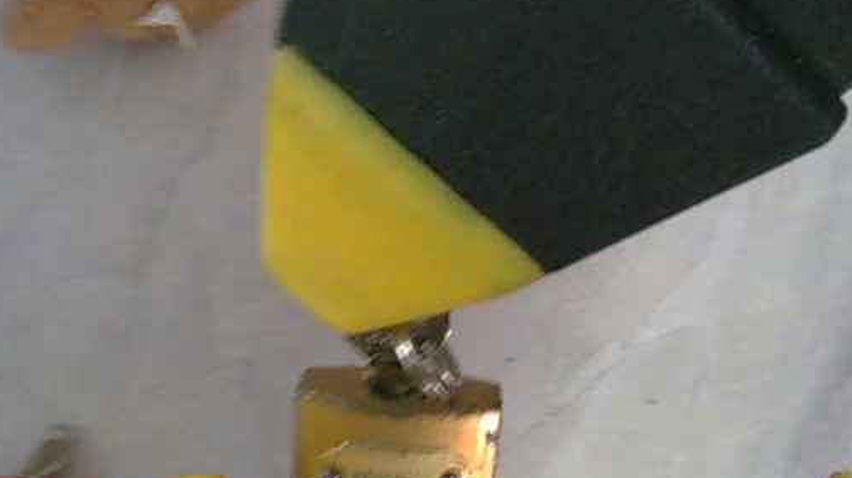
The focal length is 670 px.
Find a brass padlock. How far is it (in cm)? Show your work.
Pixel: (393, 473)
Endpoints: (298, 454), (493, 474)
Size in pixels = sqrt((493 - 298)^2 + (474 - 454)^2) = 196 px
Physical size: about 2.9 cm
Distance from the camera = focal length * physical size / size in pixels = 670 * 2.9 / 196 = 9.9 cm
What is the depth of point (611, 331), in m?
0.295
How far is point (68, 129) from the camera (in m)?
0.357
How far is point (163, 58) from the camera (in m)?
0.372
